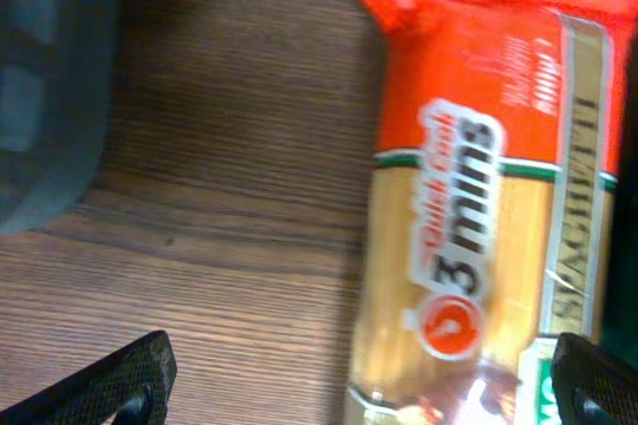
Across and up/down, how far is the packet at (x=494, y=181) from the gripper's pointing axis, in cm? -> It's 3.9 centimeters right and 3.2 centimeters up.
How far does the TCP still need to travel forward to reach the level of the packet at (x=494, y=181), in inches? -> About 1.4 inches along the axis.
